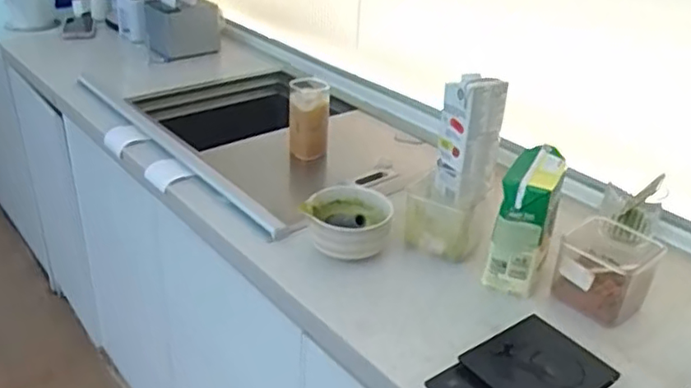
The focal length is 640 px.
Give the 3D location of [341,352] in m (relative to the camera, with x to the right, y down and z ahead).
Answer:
(-0.004, 0.189, 0.766)

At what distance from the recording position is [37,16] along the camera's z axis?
1864 mm

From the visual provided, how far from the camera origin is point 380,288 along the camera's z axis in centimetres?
88.2

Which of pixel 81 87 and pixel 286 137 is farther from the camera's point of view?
pixel 81 87

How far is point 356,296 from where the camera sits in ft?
2.870

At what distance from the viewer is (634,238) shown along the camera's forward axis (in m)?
0.939

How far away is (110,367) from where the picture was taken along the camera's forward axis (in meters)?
1.766

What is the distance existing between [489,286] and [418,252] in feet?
0.376

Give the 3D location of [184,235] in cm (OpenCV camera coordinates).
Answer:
(-37.1, 9.6, 148.2)

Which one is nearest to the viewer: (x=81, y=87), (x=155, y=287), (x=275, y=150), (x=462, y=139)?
(x=462, y=139)

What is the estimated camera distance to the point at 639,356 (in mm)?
755

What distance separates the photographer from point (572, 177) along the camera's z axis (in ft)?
3.448

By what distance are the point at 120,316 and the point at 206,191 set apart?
822 mm

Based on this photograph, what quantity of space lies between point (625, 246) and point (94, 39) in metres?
1.347

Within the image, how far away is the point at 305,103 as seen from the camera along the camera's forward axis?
114.0cm

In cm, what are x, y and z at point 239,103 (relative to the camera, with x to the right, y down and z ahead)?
(-24.7, -21.1, 150.5)

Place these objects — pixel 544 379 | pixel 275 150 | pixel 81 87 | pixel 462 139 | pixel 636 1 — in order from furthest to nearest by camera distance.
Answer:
pixel 636 1 > pixel 81 87 > pixel 275 150 > pixel 462 139 > pixel 544 379

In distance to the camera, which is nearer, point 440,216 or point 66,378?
point 440,216

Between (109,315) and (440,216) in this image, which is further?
(109,315)

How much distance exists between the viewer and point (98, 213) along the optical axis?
163.9cm

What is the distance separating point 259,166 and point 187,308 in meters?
0.558

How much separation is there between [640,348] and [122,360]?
54.94 inches

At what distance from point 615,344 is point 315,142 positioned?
1.984 ft
